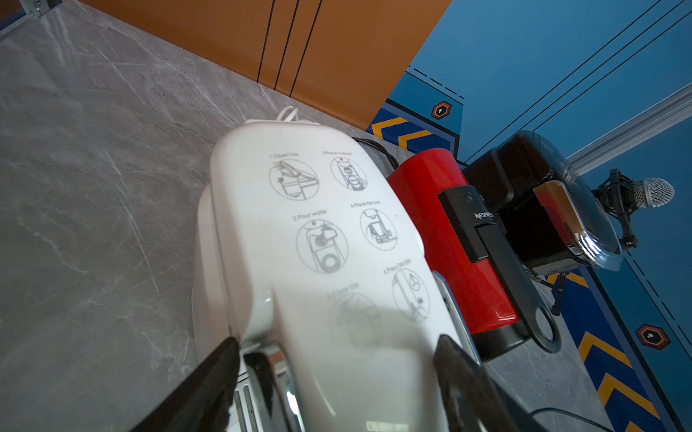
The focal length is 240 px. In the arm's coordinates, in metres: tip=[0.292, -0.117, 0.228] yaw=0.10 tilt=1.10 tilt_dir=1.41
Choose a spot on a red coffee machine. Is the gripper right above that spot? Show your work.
Red coffee machine: at (469, 252)
Spot straight below the gripper: (338, 349)
Gap right in the picture ≈ 0.153 m
Gap up in the picture ≈ 0.081 m
Picture right, in the arm's axes = (cos(yaw), sin(yaw)) = (cos(0.10), sin(0.10)) = (0.995, 0.100)
Picture up, in the arm's axes = (-sin(yaw), cos(yaw)) = (-0.100, 0.995)
Move = gap right × picture right + gap up × picture up = 0.153 × (0.995, 0.100) + 0.081 × (-0.100, 0.995) = (0.144, 0.096) m
Goal = tip + move = (0.292, -0.117) + (0.144, 0.096) = (0.436, -0.021) m
Distance to move = √(0.144² + 0.096²) = 0.173 m
Lined up (within 0.02 m)? 0.173 ≥ 0.02, so no
